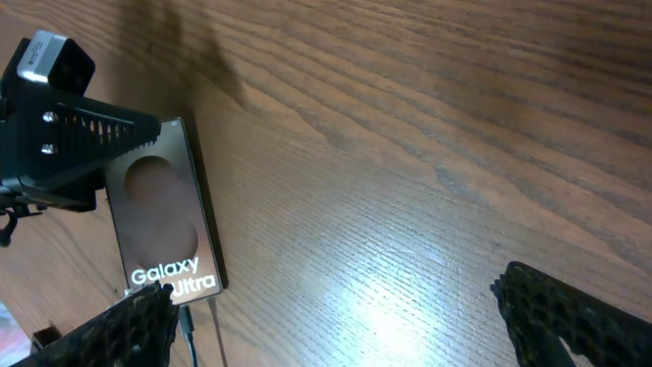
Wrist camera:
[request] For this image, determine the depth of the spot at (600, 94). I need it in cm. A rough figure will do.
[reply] It's roughly 16 cm from the lens.
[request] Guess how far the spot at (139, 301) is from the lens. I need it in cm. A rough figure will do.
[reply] It's 8 cm away.
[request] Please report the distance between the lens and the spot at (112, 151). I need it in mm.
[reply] 215 mm, roughly.
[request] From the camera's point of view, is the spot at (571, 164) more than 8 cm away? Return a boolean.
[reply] true
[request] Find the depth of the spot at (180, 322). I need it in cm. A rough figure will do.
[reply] It's 31 cm away.
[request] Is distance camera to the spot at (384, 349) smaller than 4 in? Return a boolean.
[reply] false
